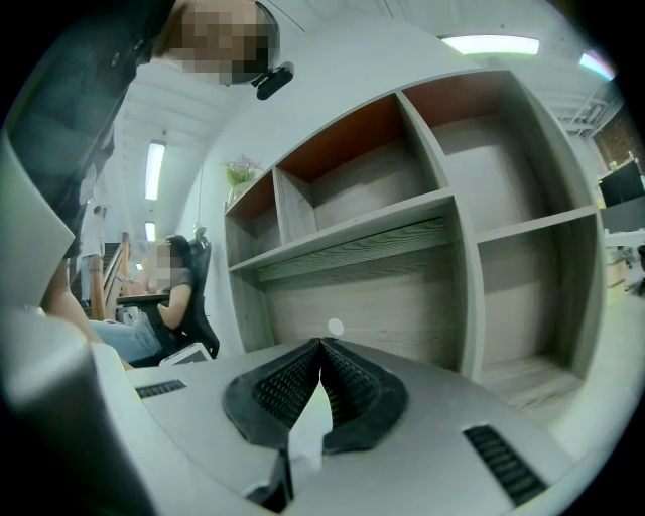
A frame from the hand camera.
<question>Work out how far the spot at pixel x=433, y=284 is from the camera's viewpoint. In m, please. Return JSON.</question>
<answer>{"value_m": 0.272}</answer>
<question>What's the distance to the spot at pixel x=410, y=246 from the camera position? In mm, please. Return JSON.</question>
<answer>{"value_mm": 289}</answer>
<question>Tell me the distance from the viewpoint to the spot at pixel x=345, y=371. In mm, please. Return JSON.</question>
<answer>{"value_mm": 79}</answer>
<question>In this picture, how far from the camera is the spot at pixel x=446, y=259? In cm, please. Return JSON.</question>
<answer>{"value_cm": 25.6}</answer>
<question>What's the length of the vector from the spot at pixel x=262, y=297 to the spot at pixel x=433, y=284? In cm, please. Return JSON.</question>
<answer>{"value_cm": 57.1}</answer>
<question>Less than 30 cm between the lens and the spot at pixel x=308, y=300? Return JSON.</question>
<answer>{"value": false}</answer>
